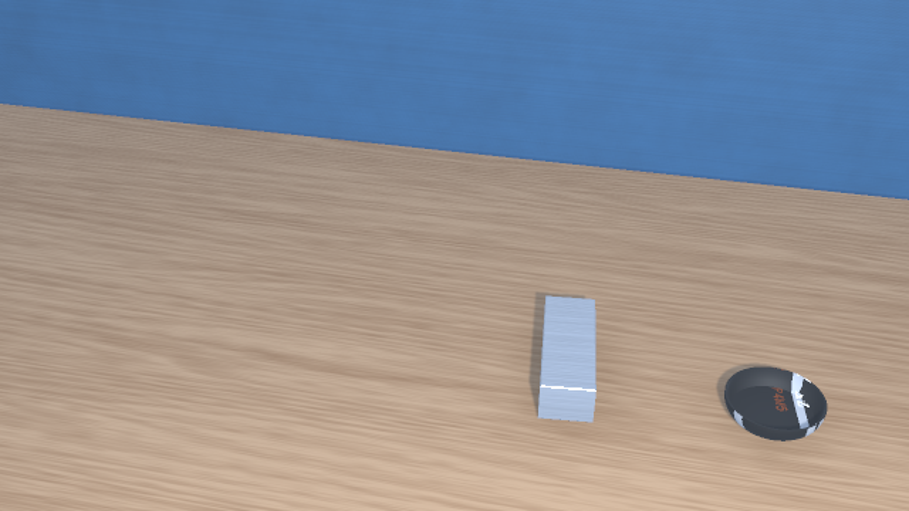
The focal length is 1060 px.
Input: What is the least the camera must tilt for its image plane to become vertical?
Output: About 32 deg.
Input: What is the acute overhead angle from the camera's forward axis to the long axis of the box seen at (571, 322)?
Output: About 6 deg.
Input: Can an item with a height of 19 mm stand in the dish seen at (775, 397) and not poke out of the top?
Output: No.
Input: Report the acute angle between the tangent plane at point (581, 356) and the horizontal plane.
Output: About 0 deg.
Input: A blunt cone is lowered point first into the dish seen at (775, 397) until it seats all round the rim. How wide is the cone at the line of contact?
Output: About 64 mm.
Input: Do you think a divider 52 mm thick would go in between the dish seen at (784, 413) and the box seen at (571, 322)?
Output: Yes.
